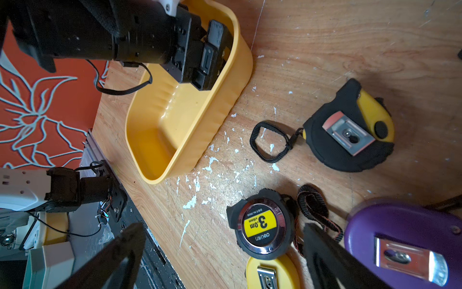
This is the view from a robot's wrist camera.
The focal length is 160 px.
how should u move the fingers to reach the black-and-yellow tape measure at x=350, y=130 (side, height, depth)
=> Right 101 mm, up 36 mm, forward 61 mm
